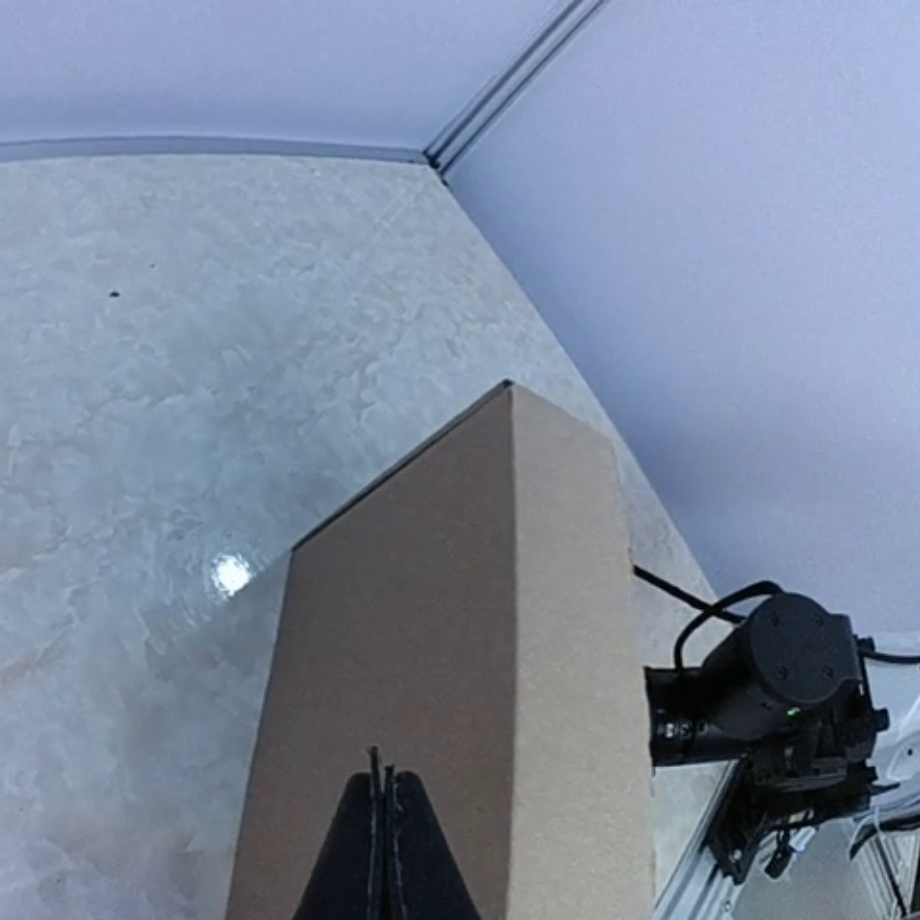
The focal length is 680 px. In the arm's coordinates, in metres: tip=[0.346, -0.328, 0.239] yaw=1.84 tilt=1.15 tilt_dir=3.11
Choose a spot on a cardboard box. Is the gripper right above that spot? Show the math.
Cardboard box: at (455, 633)
Going straight down, the gripper lands at: (91, 828)
Offset right in the image ≈ 0.083 m
Offset up in the image ≈ 0.067 m
Image right, in the arm's axes = (cos(yaw), sin(yaw)) = (cos(1.84), sin(1.84)) = (-0.266, 0.964)
Image up, in the arm's axes = (-sin(yaw), cos(yaw)) = (-0.964, -0.266)
Move = offset right × image right + offset up × image up = 0.083 × (-0.266, 0.964) + 0.067 × (-0.964, -0.266) = (-0.087, 0.062) m
New position = tip + move = (0.346, -0.328) + (-0.087, 0.062) = (0.259, -0.266) m
Length of the move = √((-0.087)² + 0.062²) = 0.107 m
Lined up (within 0.02 m)? 0.107 ≥ 0.02, so no
